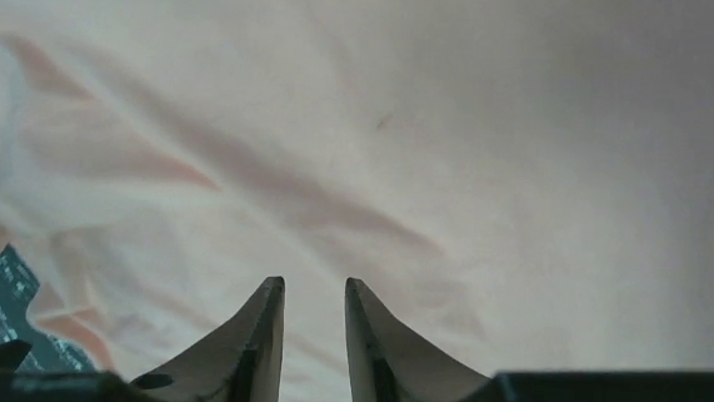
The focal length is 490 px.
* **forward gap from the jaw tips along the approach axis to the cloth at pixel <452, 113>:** 6.7 cm
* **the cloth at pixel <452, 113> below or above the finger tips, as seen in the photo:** above
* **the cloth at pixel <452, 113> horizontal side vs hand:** right
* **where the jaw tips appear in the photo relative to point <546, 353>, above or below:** above
